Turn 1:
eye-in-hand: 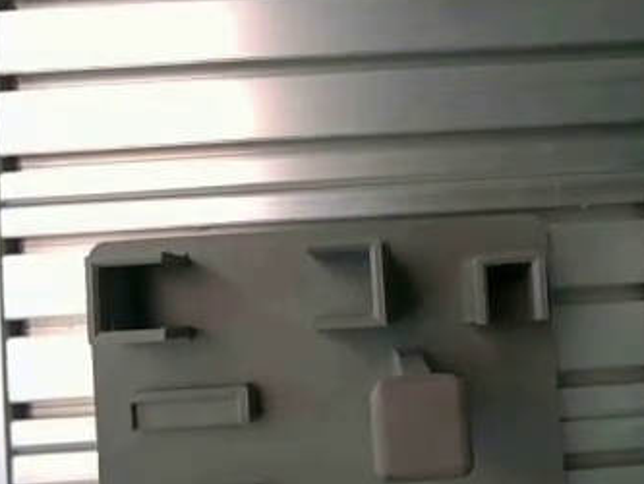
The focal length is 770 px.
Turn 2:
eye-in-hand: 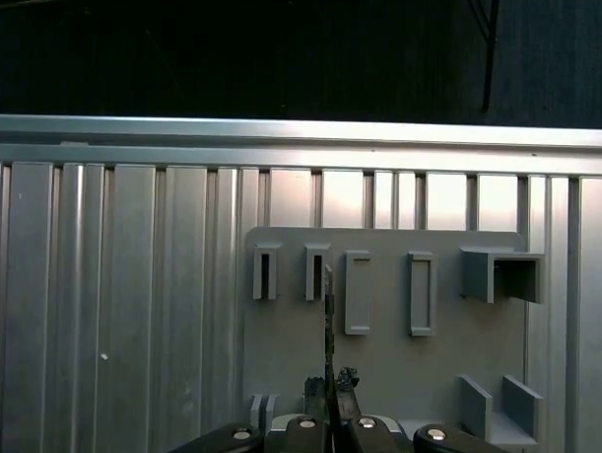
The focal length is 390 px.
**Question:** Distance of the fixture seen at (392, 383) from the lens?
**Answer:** Approx. 29 cm

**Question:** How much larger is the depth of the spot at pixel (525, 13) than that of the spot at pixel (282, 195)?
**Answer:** Approx. 83 cm

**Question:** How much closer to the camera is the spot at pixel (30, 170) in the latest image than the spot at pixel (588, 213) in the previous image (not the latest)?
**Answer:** 7 cm

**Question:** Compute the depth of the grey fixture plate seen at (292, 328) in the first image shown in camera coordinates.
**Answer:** Approx. 36 cm

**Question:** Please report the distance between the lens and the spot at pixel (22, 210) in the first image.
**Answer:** Approx. 39 cm

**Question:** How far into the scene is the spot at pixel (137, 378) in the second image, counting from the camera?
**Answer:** Approx. 29 cm

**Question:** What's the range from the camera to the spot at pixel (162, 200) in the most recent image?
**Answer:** Approx. 30 cm

